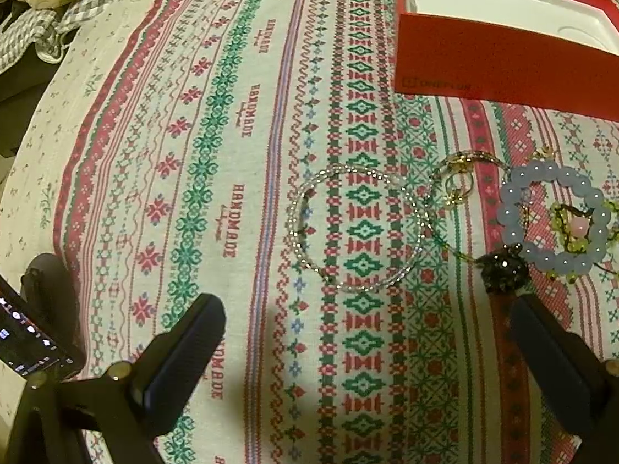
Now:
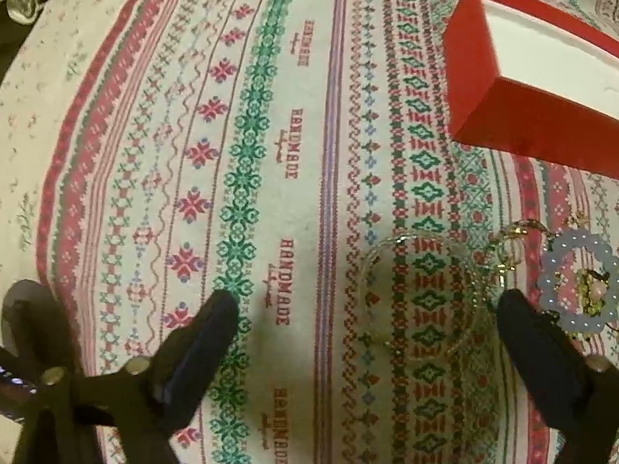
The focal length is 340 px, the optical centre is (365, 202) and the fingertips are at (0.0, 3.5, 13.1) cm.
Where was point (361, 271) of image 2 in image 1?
[298, 204]
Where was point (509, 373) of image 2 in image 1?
[468, 316]
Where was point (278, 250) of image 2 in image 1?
[231, 193]
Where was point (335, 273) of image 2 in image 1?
[277, 210]
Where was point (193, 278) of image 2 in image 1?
[162, 220]
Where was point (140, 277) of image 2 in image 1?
[125, 228]
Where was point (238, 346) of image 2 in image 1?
[190, 276]
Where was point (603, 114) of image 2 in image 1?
[544, 35]
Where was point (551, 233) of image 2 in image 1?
[510, 167]
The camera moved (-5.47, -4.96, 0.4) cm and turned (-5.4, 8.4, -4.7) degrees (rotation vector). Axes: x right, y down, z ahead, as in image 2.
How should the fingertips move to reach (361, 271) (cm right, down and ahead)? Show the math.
Match in image 1: (298, 204)
Lens distortion: small
Corrected for the turn = (298, 204) rotated by (5.4, -8.4, 4.7) degrees = (245, 163)
Disparity in x = 245 - 361 = -116 px
Pixels from centre = 245 - 365 = -120 px
Depth = (focal length * move right - pixels from centre * move ahead) / disparity = (340 * (-5.47) - (-120) * 0.4) / (-116) = (-1859.8 - (-48)) / (-116) = -1811.8 / (-116) = 15.6 cm
Right of the camera = (x - centre x) * depth / focal length = (361 - 365) * 15.6 / 340 = -0.2 cm
Down from the camera = (y - centre y) * depth / focal length = (271 - 202) * 15.6 / 340 = 3.2 cm
From the fingertips = (right, down, depth) - fingertips = (-0.2, 3.2, 15.6) - (0.0, 3.5, 13.1) = (-0.2, -0.3, 2.5) cm
Would closing now pinch that exact spot? no
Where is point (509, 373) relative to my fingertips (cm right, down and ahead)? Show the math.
Match in image 1: (468, 316)
Lens distortion: too large to triangulate
Estimated depth ≈ 14.9 cm
Right of the camera ≈ 7.5 cm
Down from the camera ≈ 8.9 cm
From the fingertips = (right, down, depth) - fingertips = (7.5, 8.9, 14.9) - (0.0, 3.5, 13.1) = (7.5, 5.4, 1.8) cm
Would closing now pinch that exact spot? no
